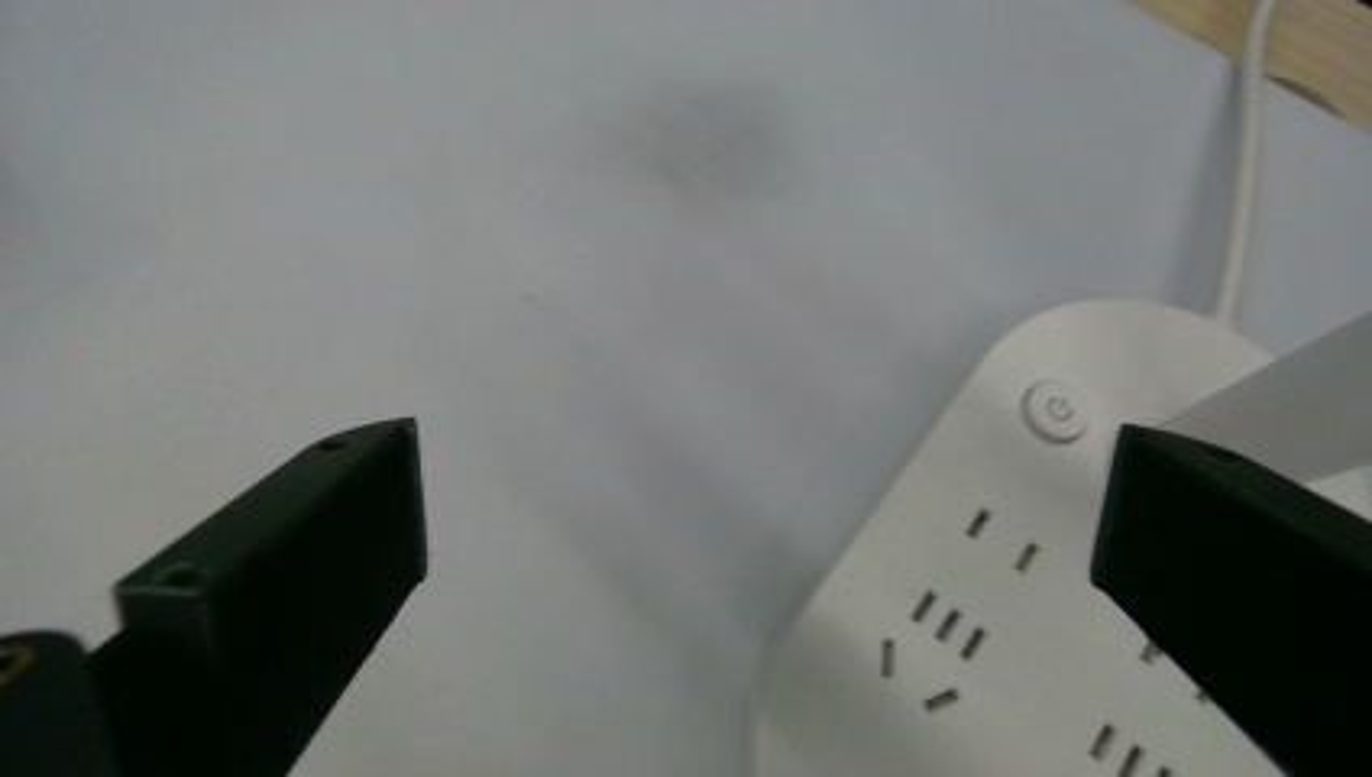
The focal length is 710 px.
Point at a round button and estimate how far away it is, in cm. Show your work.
Location: (1056, 403)
Edges: (1024, 411), (1088, 411)
Size in the image = 1088 - 1024 = 64 px
True size ≈ 1.6 cm
Depth = focal length · true size / size in the image = 710 · 1.6 / 64 = 17.8 cm
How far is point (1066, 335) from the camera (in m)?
0.18
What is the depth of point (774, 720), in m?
0.15
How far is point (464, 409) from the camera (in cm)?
20.9
